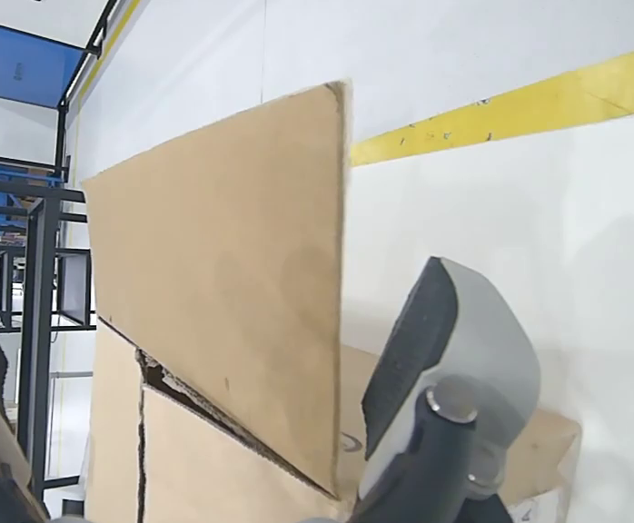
the spot at pixel column 326, row 16 vs the spot at pixel column 414, row 314, which is further away
Tell me briefly.
The spot at pixel column 326, row 16 is the farther one.

What's the straight distance from the spot at pixel column 30, row 515 over to the spot at pixel column 326, row 16? Tell me briefly.
~58.6 inches

camera distance: the spot at pixel column 30, row 515 less than the spot at pixel column 471, row 217?
Yes.

Which object has the greater depth, the spot at pixel column 398, row 469 or the spot at pixel column 259, row 30? Tell me briefly.
The spot at pixel column 259, row 30 is deeper.

